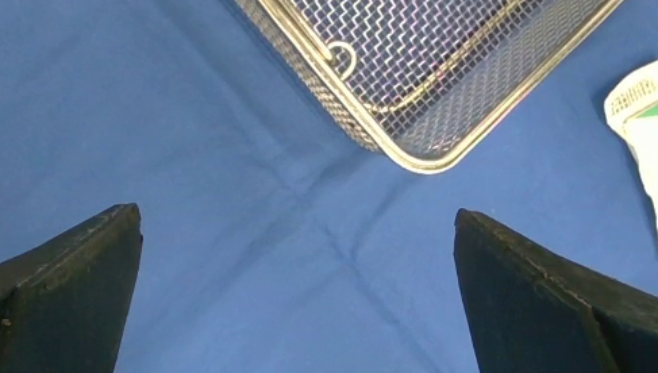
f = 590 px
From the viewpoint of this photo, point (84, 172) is 11 inches away.
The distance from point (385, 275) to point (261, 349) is 3 inches.
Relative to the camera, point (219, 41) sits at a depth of 12 inches.
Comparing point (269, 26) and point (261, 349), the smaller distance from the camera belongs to point (269, 26).
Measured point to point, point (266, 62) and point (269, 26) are 2 inches apart.
